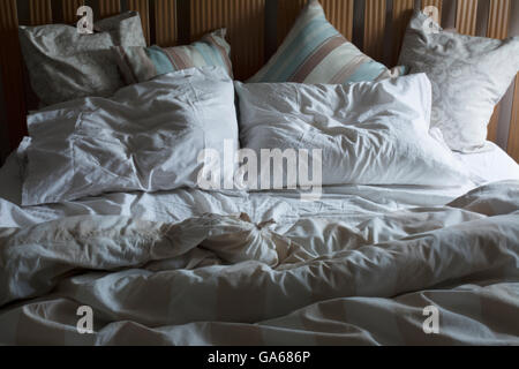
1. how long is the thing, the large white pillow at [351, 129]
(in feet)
Somewhere around 2.4 feet.
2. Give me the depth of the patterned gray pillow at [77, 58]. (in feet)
That's 9.3 feet.
